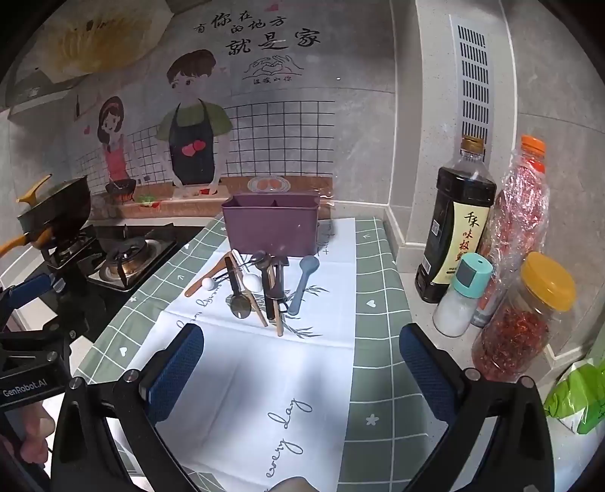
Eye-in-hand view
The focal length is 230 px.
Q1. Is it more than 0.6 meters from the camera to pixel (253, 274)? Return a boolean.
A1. False

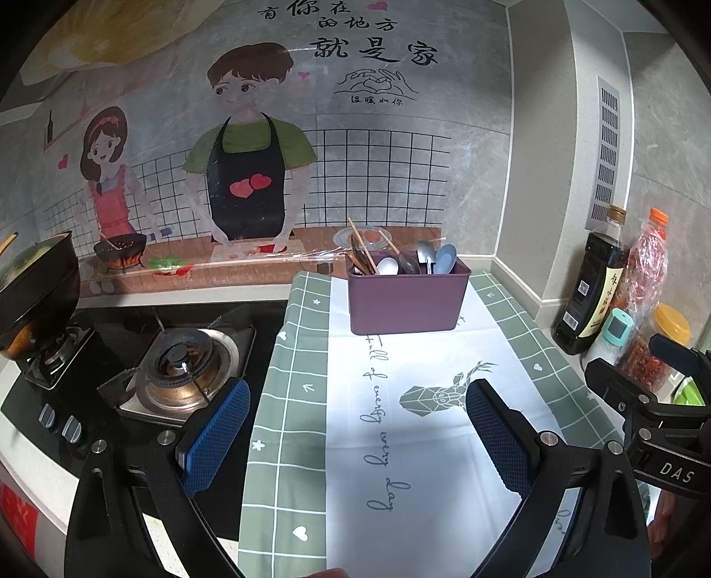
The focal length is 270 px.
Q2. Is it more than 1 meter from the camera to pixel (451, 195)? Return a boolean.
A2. False

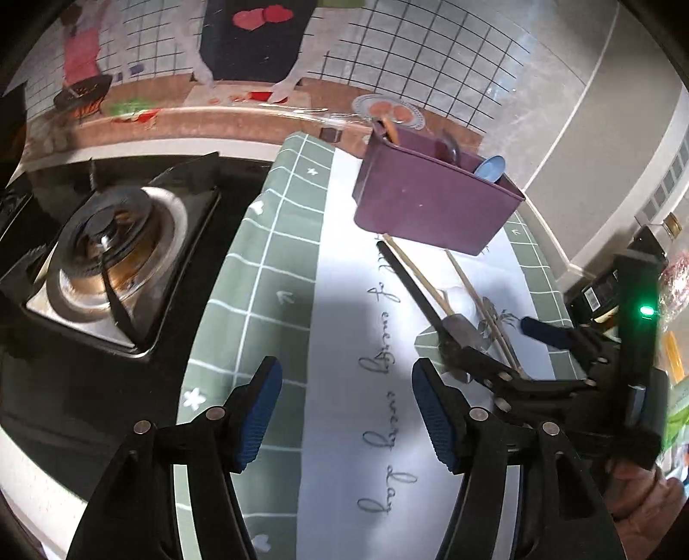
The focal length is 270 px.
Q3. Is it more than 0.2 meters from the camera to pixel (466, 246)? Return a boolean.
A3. True

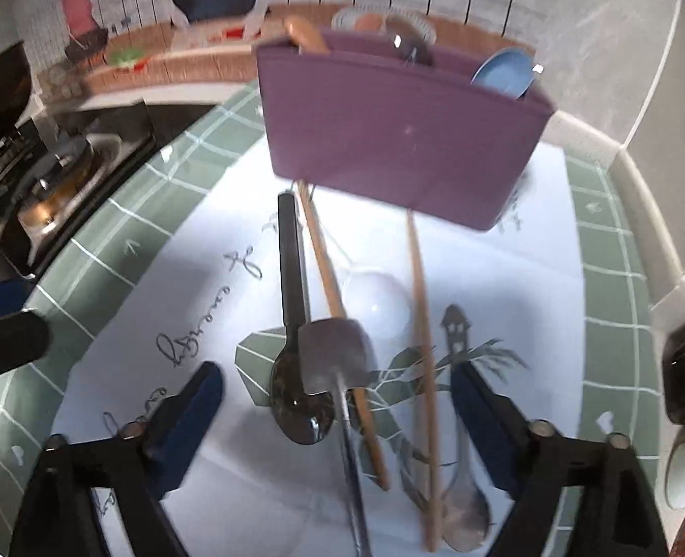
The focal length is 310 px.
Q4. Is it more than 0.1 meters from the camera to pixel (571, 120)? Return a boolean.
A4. True

